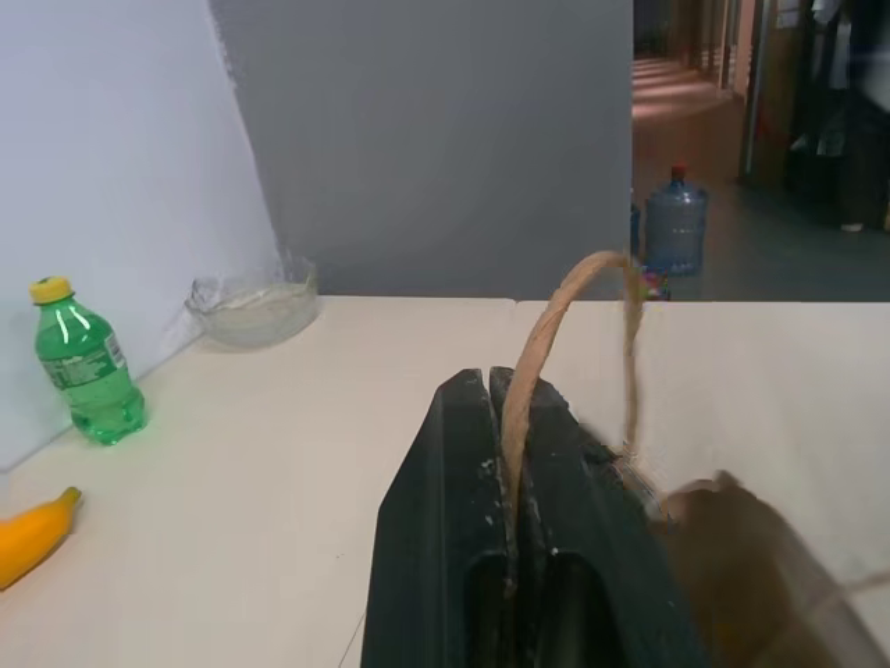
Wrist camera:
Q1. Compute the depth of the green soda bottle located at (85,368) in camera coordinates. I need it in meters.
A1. 0.492 m

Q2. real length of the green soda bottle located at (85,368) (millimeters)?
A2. 160 mm

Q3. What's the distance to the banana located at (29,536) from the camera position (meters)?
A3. 0.390 m

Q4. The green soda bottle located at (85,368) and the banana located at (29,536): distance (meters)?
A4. 0.156 m

